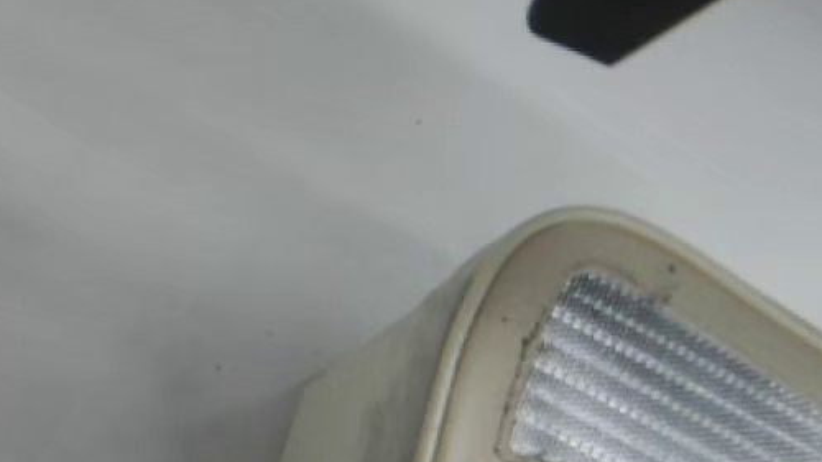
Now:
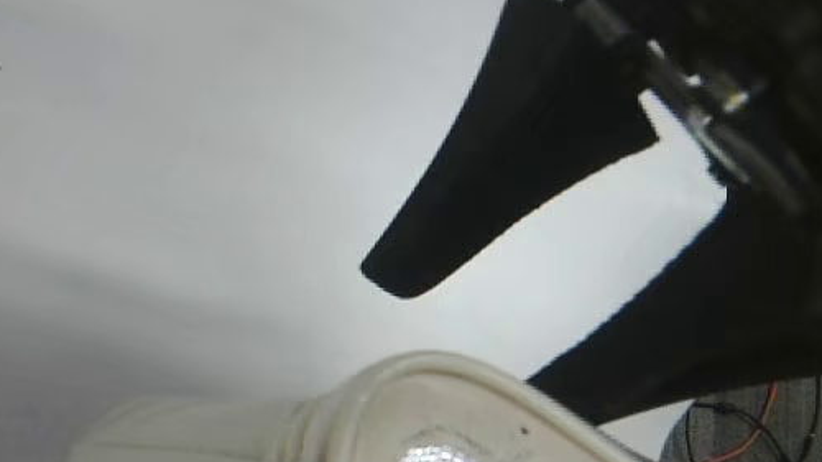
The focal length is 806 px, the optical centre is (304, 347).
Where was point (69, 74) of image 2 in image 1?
[470, 116]
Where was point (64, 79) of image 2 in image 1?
[465, 119]
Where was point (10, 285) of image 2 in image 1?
[393, 278]
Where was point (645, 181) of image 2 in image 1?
out of view
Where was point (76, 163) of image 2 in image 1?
[461, 189]
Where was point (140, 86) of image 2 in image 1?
[525, 132]
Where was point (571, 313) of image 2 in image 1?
out of view
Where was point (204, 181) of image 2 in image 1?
hidden
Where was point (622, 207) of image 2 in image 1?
out of view
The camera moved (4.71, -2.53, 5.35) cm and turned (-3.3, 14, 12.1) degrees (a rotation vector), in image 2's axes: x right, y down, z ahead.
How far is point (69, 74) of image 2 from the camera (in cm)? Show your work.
In image 1: (470, 116)
Lens distortion: small
Corrected for the turn = (470, 116) rotated by (3.3, -14, -12.1) degrees = (216, 59)
Shift in x = 216 - 69 = 147 px
Pixels from centre = 216 - 304 = -88 px
Depth = (focal length * move right - pixels from centre * move ahead) / shift = (806 * 4.71 - (-88) * 5.35) / 147 = (3796.26 - (-470.8)) / 147 = 4267.06 / 147 = 29.0 cm
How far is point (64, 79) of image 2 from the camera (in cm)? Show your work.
In image 1: (465, 119)
Lens distortion: small
Corrected for the turn = (465, 119) rotated by (3.3, -14, -12.1) degrees = (212, 63)
Shift in x = 212 - 64 = 148 px
Pixels from centre = 212 - 304 = -92 px
Depth = (focal length * move right - pixels from centre * move ahead) / shift = (806 * 4.71 - (-92) * 5.35) / 148 = (3796.26 - (-492.2)) / 148 = 4288.46 / 148 = 29.0 cm
